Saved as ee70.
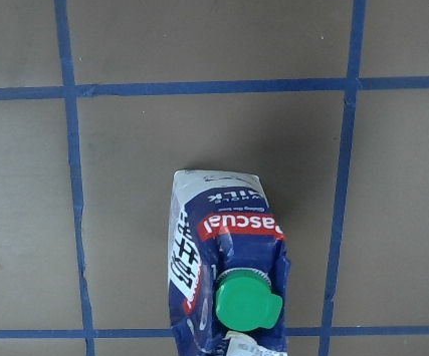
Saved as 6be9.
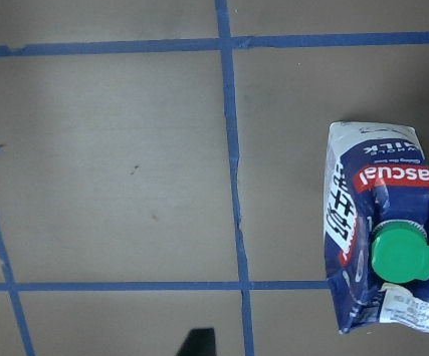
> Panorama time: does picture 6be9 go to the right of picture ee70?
no
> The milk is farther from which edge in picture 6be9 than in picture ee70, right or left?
left
